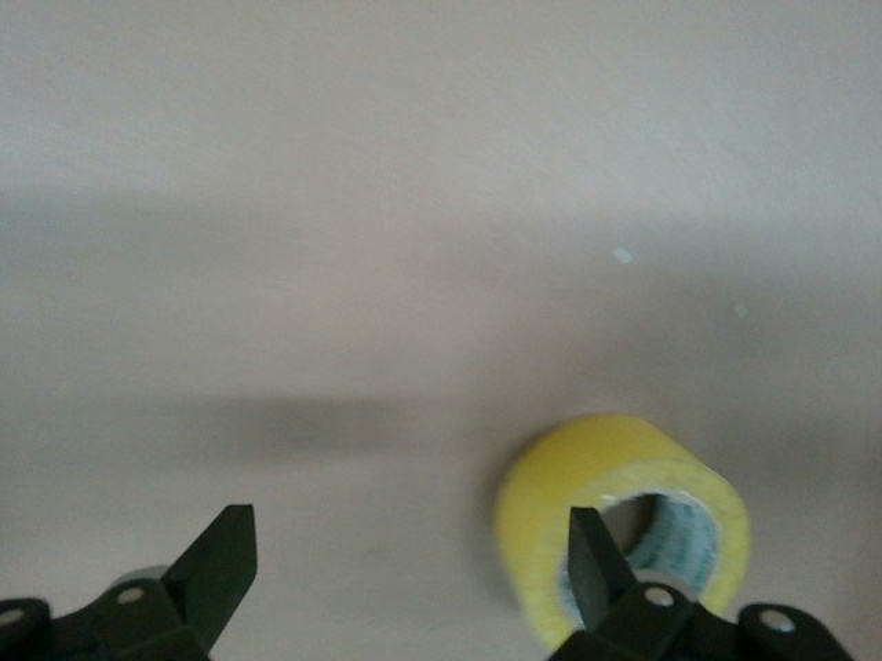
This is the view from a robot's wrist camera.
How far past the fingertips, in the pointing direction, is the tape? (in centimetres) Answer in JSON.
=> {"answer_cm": 6.2}
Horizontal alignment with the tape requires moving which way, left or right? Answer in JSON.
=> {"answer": "right"}
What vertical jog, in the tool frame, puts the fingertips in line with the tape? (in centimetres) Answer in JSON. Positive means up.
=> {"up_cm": 0.4}
